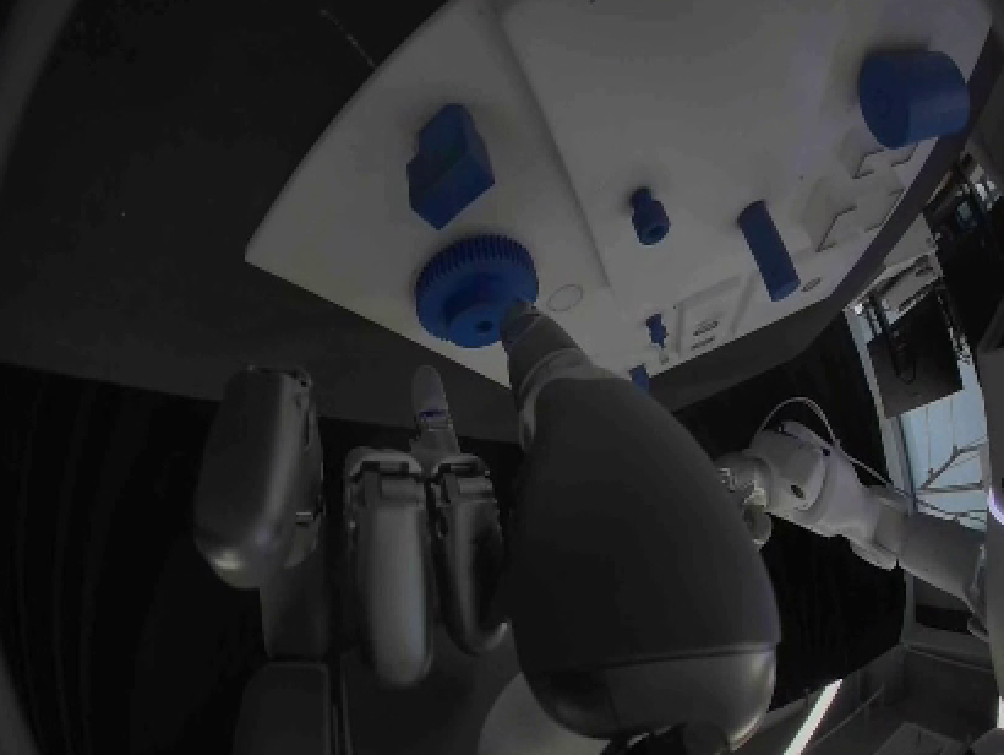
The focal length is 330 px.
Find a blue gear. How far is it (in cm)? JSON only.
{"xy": [466, 290], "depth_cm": 14.0}
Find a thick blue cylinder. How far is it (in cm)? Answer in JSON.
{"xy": [772, 258], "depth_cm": 11.6}
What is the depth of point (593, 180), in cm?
10.1
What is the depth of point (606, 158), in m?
0.093
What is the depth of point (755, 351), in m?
0.432
